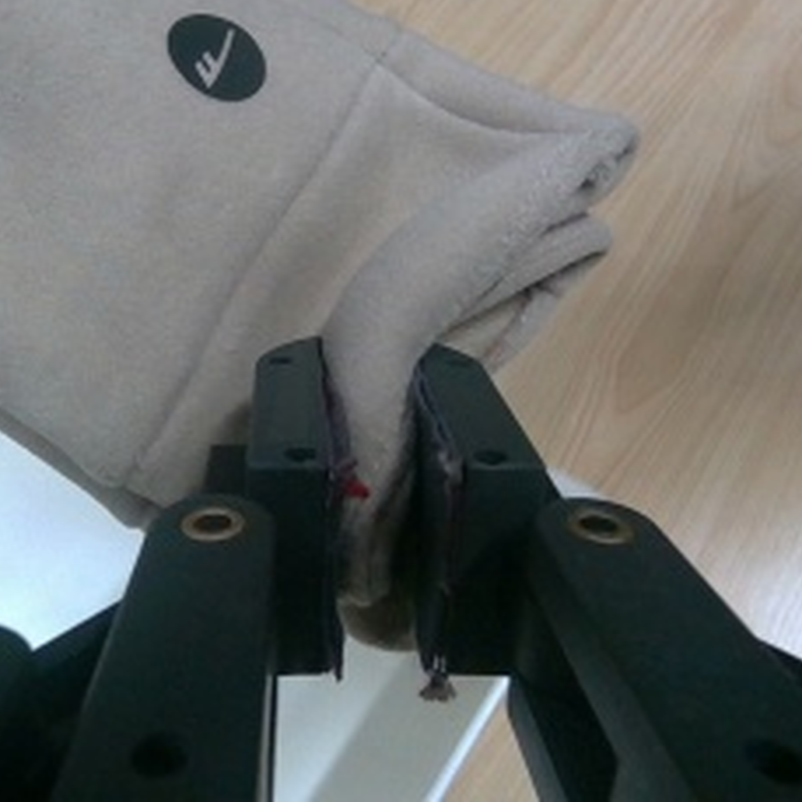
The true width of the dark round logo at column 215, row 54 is 2.1 cm.
